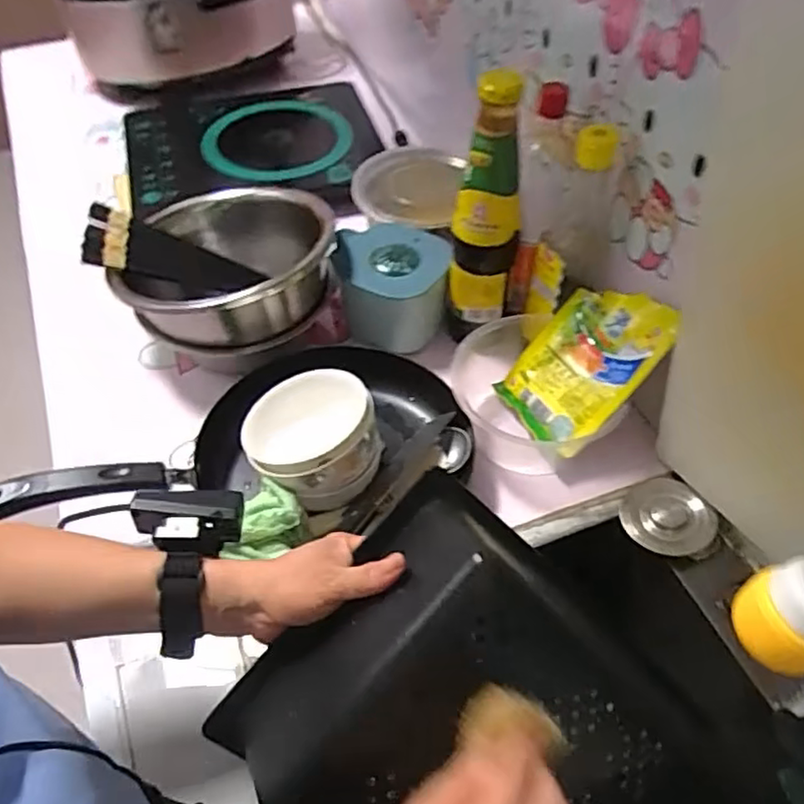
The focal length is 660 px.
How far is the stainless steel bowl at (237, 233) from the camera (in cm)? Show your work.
Opposite edges: (104, 276), (329, 276)
True size ~ 23.4 cm
Size in the image = 329 - 104 = 225 px
Depth = focal length * true size / size in the image = 660 * 23.4 / 225 = 68.6 cm
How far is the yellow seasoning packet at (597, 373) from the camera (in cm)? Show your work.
Opposite edges: (649, 297), (531, 439)
True size ~ 17.3 cm
Size in the image = sqrt((649 - 531)**2 + (439 - 297)**2) = 185 px
Depth = focal length * true size / size in the image = 660 * 17.3 / 185 = 61.7 cm
